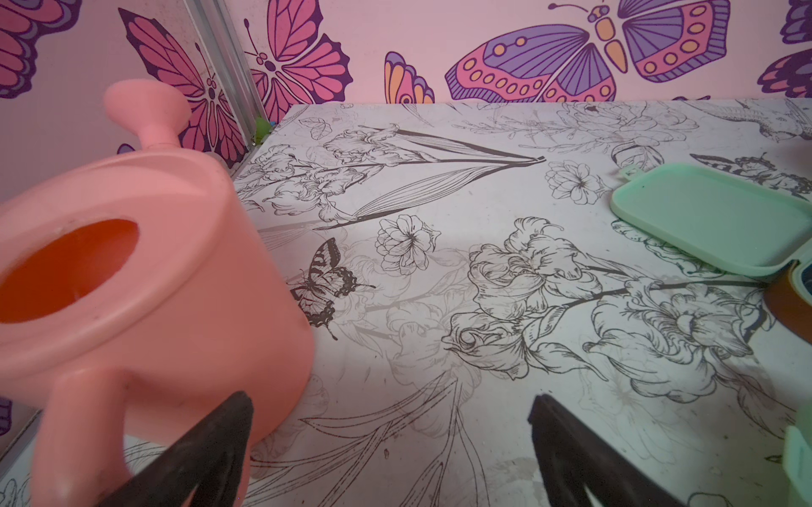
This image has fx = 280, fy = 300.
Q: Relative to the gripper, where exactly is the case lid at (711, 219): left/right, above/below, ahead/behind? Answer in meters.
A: Right: 0.26 metres / up: 0.00 metres / forward: 0.15 metres.
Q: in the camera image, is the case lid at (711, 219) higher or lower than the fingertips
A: Higher.
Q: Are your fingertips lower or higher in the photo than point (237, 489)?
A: Higher.
